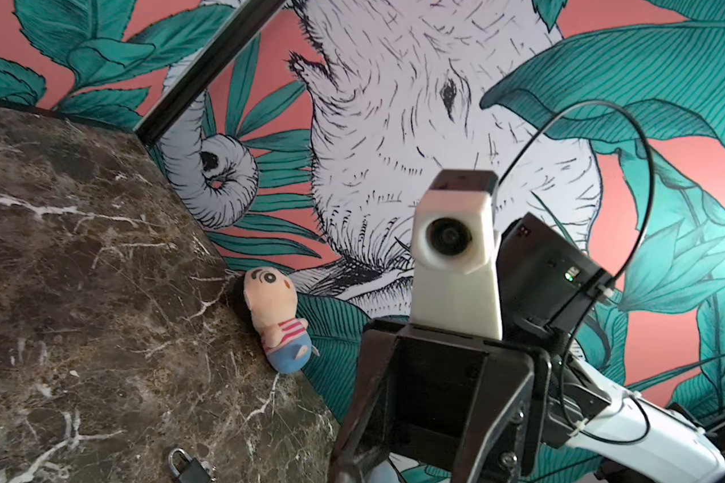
> Hey, how wide's the doll? Reply in plain English.
The real width of the doll is roughly 6.9 cm.
> How long does the doll measure from end to end? Reply in plain English.
The estimated length of the doll is 16.8 cm.
> Quick one: depth of the doll? Reply in plain English.
The z-distance from the camera to the doll is 60.9 cm.
> How far from the camera would you say the small black padlock is? Reply in plain English.
The range from the camera to the small black padlock is 40.0 cm.
